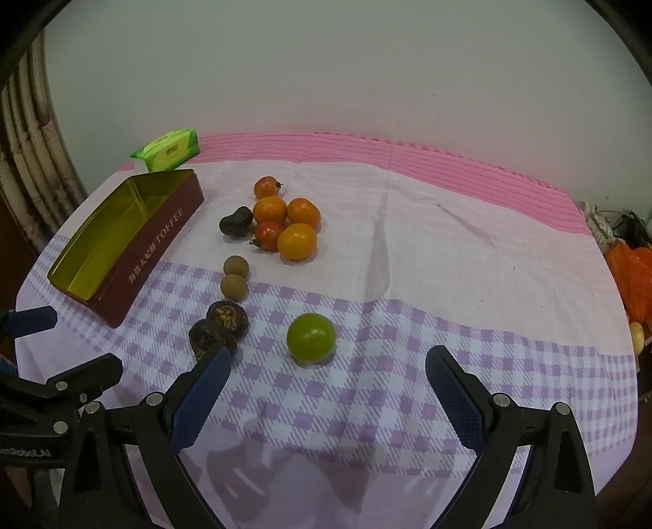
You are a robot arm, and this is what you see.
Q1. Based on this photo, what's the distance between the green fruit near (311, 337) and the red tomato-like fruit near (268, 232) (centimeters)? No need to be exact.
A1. around 13 cm

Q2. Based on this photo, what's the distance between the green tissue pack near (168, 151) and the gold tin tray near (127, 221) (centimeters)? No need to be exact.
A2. around 18 cm

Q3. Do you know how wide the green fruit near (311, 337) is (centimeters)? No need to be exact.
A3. around 4 cm

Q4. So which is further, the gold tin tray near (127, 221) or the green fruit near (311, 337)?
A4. the gold tin tray

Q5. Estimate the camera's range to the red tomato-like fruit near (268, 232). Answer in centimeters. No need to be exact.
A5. around 25 cm

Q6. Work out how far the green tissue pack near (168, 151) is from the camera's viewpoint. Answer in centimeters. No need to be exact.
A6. around 39 cm

